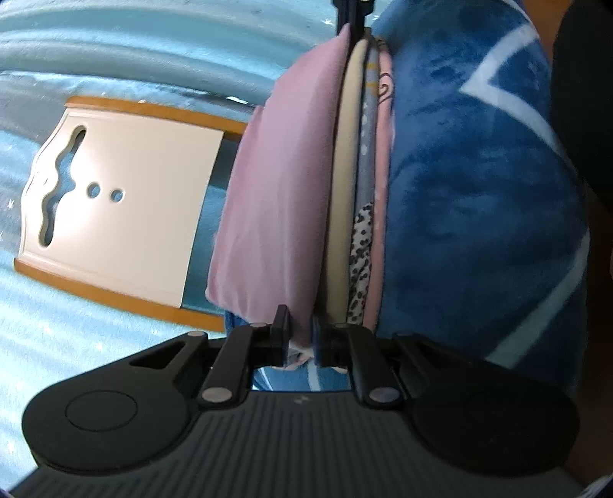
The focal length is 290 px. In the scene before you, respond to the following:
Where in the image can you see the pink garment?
[275, 199]

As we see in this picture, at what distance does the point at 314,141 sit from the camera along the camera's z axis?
7.27 inches

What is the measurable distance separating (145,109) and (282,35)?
19.52 inches

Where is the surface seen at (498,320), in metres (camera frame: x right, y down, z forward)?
(0.086, 0.034, 0.099)

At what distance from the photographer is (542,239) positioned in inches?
3.42

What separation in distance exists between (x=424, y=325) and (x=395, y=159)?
12.2 cm

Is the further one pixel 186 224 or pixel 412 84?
pixel 186 224

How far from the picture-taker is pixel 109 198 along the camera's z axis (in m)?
0.63

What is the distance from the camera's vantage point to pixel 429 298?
5.61 inches

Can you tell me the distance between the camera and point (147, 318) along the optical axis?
1.963 ft

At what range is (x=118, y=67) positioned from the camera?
76.1 centimetres

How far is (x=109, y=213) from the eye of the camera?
62.3cm

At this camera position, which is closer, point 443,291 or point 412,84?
point 443,291

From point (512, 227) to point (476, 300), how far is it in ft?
0.12

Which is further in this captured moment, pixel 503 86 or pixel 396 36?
pixel 396 36

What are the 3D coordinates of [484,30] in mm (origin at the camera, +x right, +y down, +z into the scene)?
(129, -149, 125)

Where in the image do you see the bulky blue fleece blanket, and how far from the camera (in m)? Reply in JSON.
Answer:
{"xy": [479, 191], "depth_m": 0.125}

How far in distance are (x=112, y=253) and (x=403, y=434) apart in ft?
2.47

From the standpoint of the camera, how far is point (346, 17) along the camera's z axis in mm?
215
